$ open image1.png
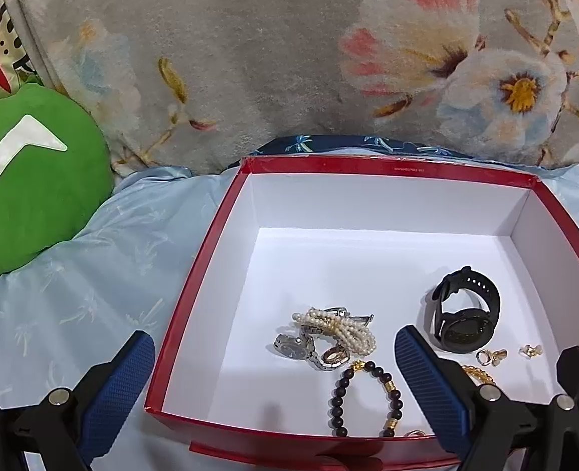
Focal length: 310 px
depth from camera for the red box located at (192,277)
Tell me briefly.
Around 18.4 cm.

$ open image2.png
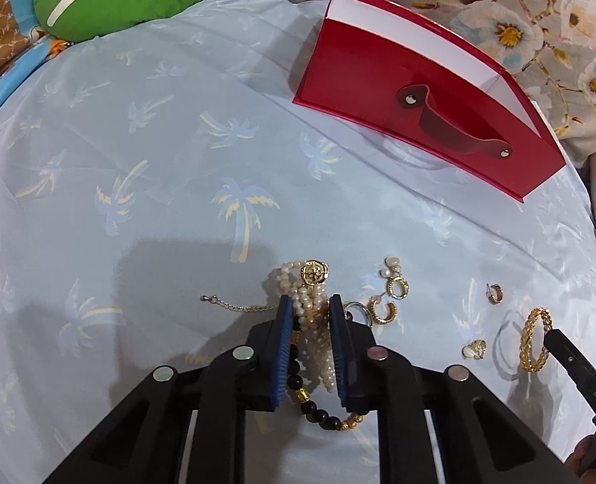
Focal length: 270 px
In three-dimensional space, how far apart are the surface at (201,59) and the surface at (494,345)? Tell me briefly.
Approximately 40.7 cm.

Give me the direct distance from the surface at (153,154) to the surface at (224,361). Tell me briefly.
Around 16.1 cm.

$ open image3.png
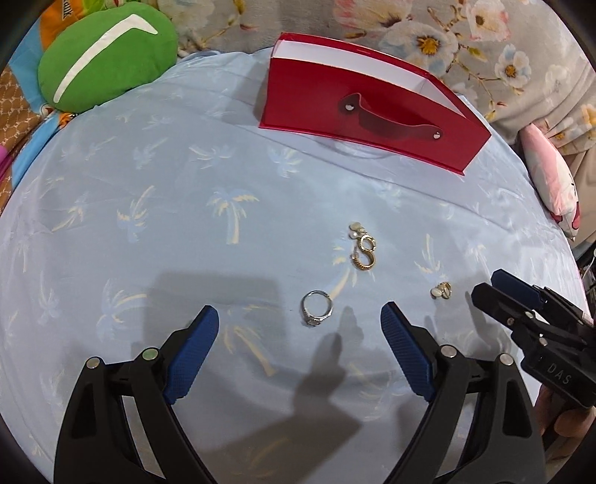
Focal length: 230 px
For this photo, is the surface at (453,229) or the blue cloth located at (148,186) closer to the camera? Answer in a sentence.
It looks like the blue cloth located at (148,186) is nearer.

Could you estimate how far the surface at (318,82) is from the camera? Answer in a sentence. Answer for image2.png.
I'd estimate 20.9 cm.

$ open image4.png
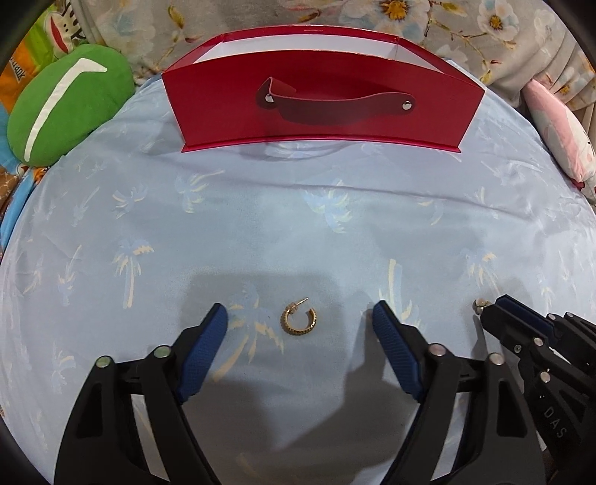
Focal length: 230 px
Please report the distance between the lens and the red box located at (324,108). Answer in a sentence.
The depth is 15.3 cm.

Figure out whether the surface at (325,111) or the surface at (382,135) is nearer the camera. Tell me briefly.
The surface at (325,111), by the look of it.

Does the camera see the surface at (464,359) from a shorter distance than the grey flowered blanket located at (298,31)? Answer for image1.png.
yes

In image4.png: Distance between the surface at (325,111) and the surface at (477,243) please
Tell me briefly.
Roughly 16.1 cm.

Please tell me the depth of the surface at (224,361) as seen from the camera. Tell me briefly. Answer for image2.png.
Looks like 7.1 cm.

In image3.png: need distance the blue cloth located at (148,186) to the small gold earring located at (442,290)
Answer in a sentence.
The distance is about 28.1 cm.

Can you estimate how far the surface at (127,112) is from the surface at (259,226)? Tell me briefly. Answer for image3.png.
~32.3 cm

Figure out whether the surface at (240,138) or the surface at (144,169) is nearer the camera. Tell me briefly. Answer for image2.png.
The surface at (144,169), by the look of it.

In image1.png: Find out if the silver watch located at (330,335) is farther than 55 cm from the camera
no

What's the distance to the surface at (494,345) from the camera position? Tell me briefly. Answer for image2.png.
15.9 cm.

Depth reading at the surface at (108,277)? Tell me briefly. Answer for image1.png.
30.4 cm, roughly.

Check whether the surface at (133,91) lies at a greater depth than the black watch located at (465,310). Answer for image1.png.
yes

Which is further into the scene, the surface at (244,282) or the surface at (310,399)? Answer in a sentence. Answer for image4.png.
The surface at (244,282) is the farther one.

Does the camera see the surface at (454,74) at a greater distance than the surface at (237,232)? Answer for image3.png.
yes

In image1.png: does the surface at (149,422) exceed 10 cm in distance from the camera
yes

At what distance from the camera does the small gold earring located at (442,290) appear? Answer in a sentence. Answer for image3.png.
I'd estimate 16.7 cm.

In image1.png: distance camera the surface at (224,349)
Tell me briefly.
Somewhere near 23.3 cm.

